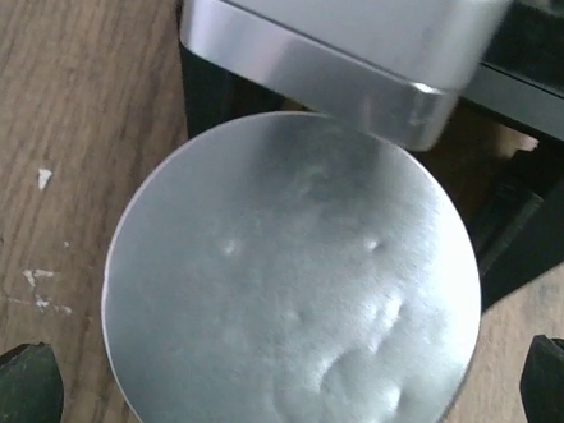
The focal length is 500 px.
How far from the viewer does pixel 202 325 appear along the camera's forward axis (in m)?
0.108

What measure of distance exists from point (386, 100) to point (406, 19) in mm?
11

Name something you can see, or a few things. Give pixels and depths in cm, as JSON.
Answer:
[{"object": "round grey tin", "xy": [290, 313], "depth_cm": 10.7}]

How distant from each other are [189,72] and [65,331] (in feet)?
0.341

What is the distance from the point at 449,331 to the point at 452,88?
6.1cm

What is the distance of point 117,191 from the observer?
18.6 centimetres

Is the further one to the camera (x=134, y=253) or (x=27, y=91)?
(x=27, y=91)

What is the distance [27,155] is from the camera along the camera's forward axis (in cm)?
19.2

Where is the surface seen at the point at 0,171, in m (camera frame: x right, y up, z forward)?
(-0.108, 0.015, 0.191)

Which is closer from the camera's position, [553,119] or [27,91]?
[553,119]

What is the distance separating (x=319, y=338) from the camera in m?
0.106

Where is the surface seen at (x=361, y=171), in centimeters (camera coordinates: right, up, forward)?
(1.8, 0.9, 11.3)

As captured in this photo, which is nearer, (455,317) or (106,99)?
(455,317)

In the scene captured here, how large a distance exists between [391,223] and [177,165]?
0.051 metres

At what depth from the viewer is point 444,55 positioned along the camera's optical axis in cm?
5.9

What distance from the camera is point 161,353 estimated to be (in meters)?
0.107

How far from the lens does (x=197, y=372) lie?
0.106m

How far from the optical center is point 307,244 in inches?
4.35
